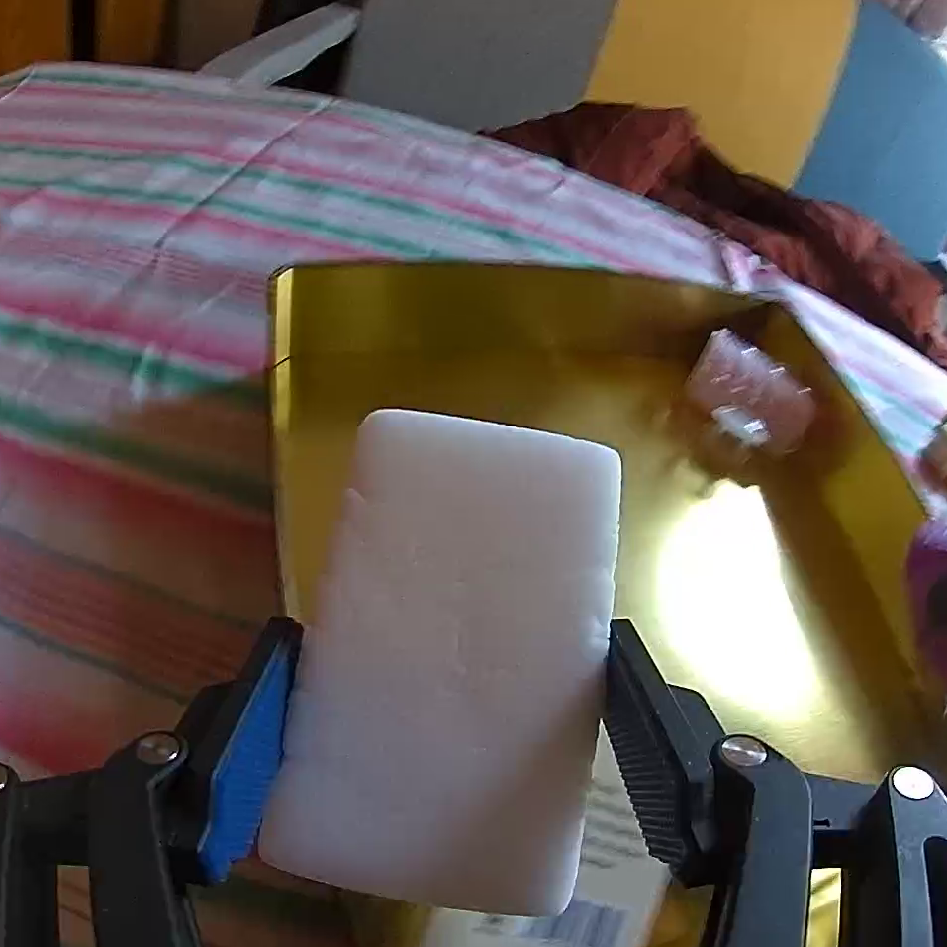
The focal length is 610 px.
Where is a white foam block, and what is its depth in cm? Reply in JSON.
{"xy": [438, 747], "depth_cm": 9.6}
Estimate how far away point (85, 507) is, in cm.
19.8
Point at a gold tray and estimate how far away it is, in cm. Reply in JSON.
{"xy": [762, 591], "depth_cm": 24.2}
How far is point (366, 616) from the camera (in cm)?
10.6
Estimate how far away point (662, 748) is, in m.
0.078
